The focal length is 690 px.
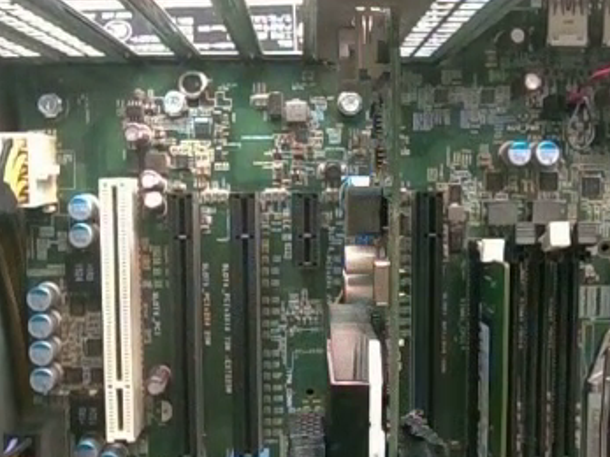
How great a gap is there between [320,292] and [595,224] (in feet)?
0.302

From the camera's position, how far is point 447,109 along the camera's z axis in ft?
0.765

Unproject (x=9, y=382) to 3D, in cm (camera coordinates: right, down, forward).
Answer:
(-10.0, 5.2, 23.8)

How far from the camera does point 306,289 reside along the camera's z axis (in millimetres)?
238

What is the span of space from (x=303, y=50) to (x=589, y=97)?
0.097 m

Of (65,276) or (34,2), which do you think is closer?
(34,2)

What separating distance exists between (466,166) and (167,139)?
102 mm

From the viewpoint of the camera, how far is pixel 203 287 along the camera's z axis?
0.777ft

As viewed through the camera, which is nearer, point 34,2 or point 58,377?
point 34,2

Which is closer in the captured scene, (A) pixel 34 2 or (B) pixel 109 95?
(A) pixel 34 2

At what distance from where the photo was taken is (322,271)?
237 mm

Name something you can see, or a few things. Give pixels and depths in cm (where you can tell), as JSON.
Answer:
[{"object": "memory stick", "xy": [491, 336], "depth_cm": 22.0}, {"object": "green motherboard", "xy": [275, 143], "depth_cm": 23.4}, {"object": "gpu", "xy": [354, 450]}]

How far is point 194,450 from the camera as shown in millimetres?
239

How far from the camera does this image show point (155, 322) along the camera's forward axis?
0.237m

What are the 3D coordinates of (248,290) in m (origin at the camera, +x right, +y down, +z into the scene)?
(-0.019, 0.021, 0.234)

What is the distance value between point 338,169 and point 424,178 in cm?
3.0

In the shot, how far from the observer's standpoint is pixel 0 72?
229 millimetres

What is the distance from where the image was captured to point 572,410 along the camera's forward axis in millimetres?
237
